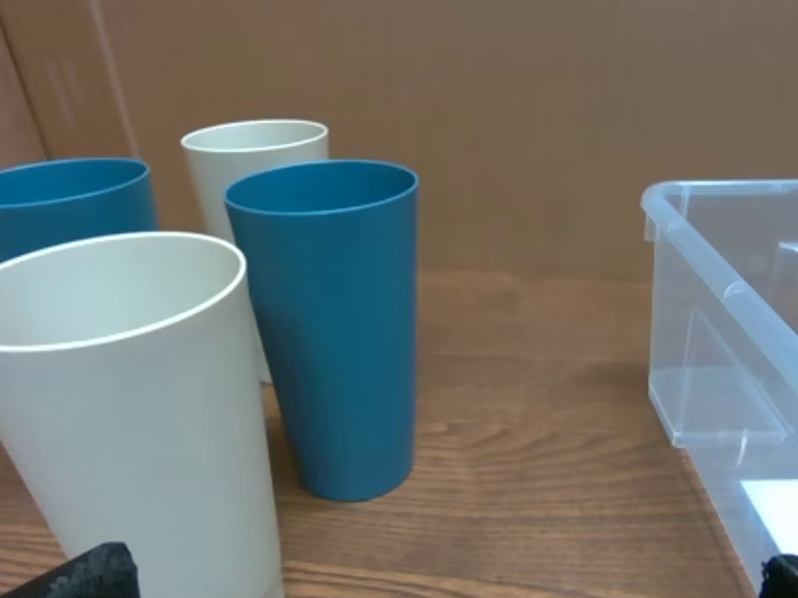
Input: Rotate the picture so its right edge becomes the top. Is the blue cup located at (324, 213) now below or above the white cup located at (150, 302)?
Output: above
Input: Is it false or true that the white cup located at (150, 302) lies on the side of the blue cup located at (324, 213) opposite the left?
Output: false
